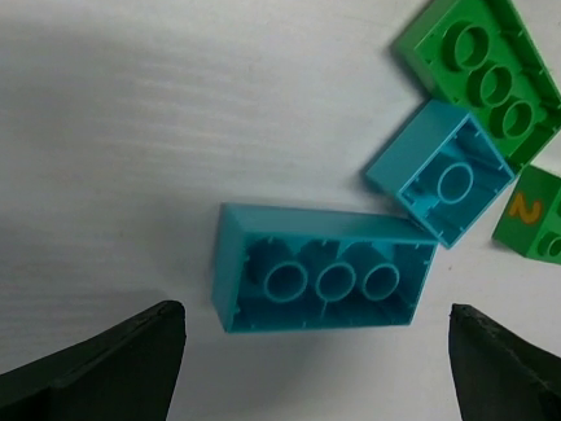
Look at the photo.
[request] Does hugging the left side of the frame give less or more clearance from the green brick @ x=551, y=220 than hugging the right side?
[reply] more
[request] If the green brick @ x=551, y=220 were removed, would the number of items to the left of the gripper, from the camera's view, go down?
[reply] no
